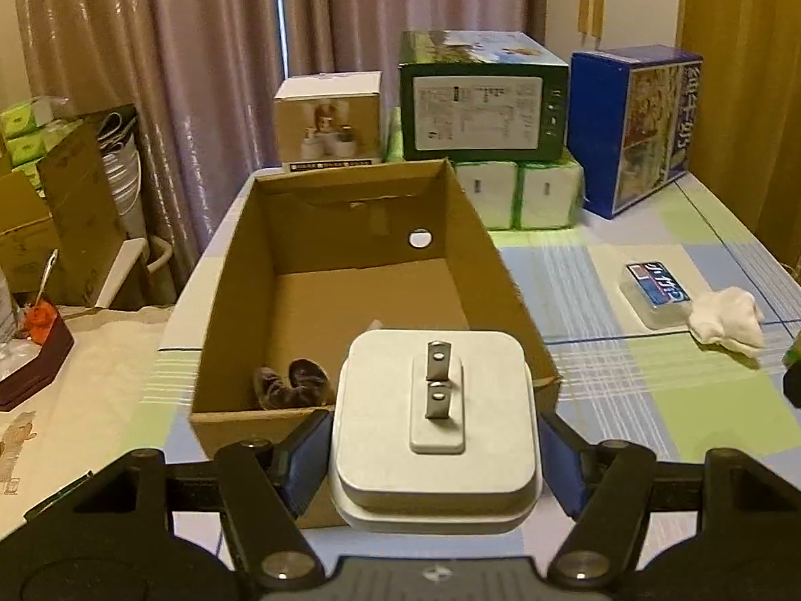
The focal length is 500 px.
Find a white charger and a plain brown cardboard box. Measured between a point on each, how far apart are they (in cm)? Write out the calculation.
White charger: at (436, 443), depth ≈ 12.5 cm
Plain brown cardboard box: at (320, 261), depth ≈ 57.6 cm
Gap in the image plane ≈ 15.6 cm
Depth gap = 57.6 - 12.5 = 45.1 cm
Total distance = √(gap in the image plane² + depth gap²) = √(15.6² + 45.1²) = 47.7 cm
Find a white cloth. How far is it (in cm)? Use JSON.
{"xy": [725, 316], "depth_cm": 45.7}
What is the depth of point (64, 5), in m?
1.165
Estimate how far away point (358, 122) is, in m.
0.595
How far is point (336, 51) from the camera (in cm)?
143.4
